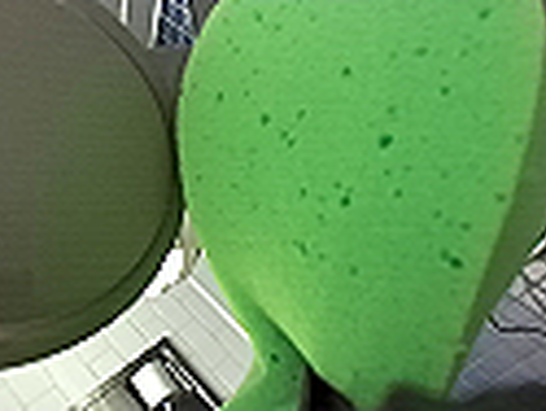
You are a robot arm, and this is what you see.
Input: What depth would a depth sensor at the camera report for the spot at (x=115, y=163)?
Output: 13.7cm.
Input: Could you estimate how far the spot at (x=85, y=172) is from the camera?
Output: 13.0cm.
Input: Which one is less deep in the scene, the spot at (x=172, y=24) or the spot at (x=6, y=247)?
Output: The spot at (x=6, y=247).
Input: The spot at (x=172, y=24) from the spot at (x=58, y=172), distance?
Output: 104.0cm.
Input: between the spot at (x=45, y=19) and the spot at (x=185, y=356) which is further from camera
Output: The spot at (x=185, y=356).
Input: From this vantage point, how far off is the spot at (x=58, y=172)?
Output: 12.5cm.
